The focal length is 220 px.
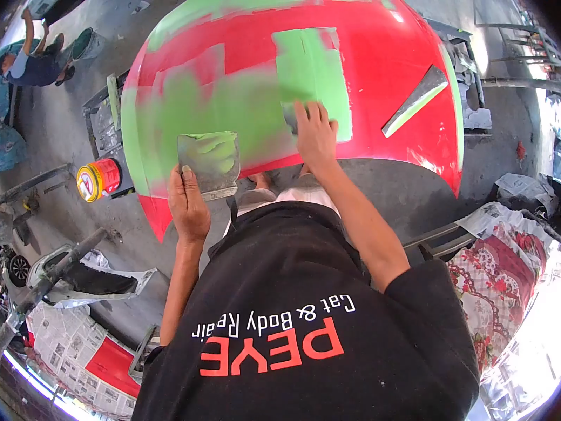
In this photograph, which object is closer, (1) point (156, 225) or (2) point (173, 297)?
(2) point (173, 297)

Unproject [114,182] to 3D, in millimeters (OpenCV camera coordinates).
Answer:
(-667, -119, 680)

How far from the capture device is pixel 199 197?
13.06 inches

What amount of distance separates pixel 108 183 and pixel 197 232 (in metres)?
0.611

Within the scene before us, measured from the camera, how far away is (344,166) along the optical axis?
1374mm

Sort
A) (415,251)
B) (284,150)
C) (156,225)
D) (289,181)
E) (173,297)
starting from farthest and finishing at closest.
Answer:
(289,181) → (415,251) → (156,225) → (284,150) → (173,297)

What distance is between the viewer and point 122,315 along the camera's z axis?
6.862 feet

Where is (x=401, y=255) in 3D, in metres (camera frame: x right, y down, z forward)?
(0.234, 0.084, 0.363)

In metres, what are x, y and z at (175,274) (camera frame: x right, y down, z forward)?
(-0.185, 0.113, 0.340)

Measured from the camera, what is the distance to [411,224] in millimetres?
1485

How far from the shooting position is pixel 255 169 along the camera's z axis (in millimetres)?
585

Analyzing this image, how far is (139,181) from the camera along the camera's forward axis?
0.674 meters

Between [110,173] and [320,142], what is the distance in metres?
0.758

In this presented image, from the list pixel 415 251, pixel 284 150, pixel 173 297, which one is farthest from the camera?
pixel 415 251

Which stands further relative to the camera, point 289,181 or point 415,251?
point 289,181

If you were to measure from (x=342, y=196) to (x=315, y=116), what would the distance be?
184 millimetres

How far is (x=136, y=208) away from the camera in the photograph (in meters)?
1.619

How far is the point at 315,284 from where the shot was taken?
0.263 m

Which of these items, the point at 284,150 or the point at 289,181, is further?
the point at 289,181

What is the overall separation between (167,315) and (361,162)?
1373 mm

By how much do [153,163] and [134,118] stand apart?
179 millimetres

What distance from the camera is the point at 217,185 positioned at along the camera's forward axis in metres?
0.375

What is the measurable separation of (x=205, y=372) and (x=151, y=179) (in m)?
0.669
